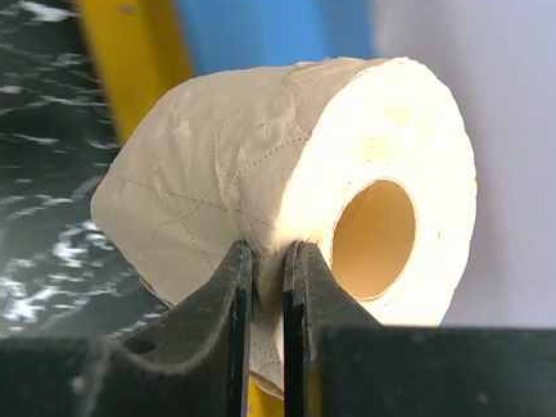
depth reading for the tan roll at (302, 202) = 14 cm
deeper of point (177, 10) and point (222, 245) = point (177, 10)
point (224, 384) z distance from camera = 8 cm
point (538, 320) depth estimate = 61 cm
